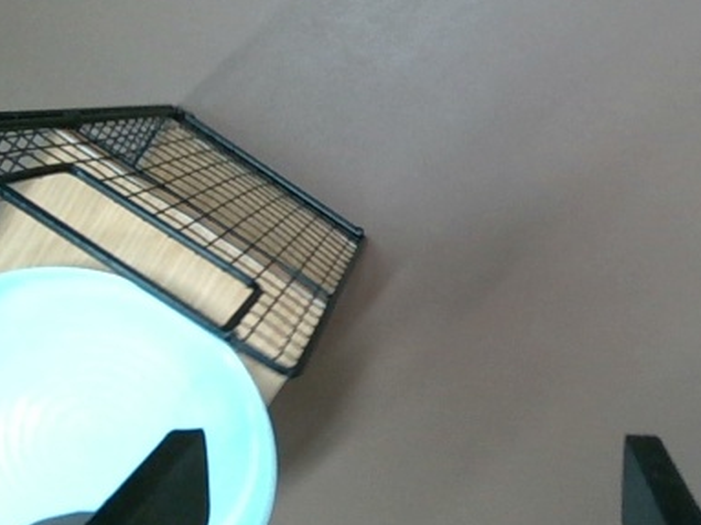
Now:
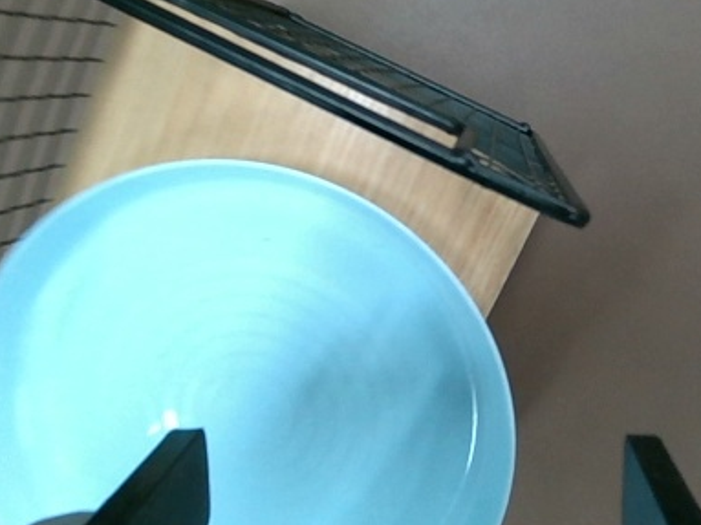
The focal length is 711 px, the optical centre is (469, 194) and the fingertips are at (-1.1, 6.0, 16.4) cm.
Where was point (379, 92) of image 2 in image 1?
[213, 237]
